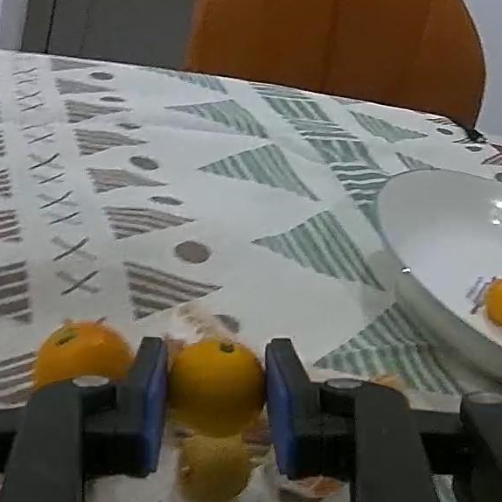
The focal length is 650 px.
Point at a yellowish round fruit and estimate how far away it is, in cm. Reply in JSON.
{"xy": [217, 469], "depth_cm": 20.5}
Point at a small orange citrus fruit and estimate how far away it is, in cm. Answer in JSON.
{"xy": [217, 379], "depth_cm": 13.1}
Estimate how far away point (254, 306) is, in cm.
31.4
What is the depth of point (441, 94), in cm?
90.5
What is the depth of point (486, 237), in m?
0.418
